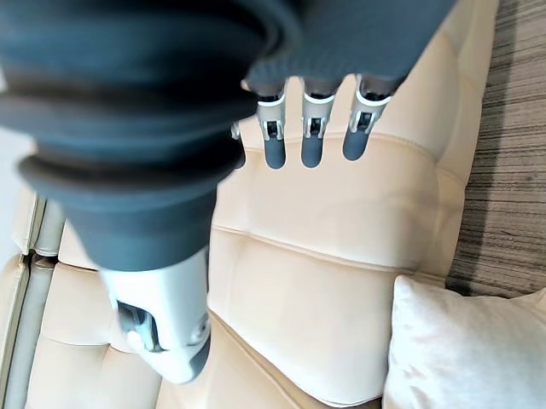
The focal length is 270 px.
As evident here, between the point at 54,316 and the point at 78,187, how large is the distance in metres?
1.086

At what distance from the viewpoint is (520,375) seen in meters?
0.303

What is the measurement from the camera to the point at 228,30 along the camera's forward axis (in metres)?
0.051

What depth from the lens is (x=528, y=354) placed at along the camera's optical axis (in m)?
0.318

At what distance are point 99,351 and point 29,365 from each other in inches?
9.36

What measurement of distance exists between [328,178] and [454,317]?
0.745ft

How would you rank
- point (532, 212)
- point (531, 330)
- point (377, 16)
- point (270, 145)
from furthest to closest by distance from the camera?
point (532, 212) > point (531, 330) > point (270, 145) > point (377, 16)

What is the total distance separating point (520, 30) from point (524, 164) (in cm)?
30.2

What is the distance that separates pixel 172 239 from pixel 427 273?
47.5 centimetres

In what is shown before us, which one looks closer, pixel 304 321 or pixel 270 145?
pixel 270 145

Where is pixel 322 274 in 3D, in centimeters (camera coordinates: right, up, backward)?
(8.9, -8.2, -38.6)

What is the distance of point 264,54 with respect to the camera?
0.067 metres

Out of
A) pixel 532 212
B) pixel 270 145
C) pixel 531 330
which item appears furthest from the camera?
pixel 532 212

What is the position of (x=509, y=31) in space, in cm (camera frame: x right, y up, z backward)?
(54.5, 40.9, -57.5)

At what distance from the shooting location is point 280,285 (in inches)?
17.34

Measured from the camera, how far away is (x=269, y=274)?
0.463 m

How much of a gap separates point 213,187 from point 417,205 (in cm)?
39.7

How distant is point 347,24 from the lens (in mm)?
63

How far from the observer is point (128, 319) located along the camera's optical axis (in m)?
0.074

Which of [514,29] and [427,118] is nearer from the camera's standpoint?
[427,118]

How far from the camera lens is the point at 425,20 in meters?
0.065

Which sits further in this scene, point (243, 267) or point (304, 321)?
point (243, 267)

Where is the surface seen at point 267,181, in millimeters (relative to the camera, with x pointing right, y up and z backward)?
(12, 69, -502)
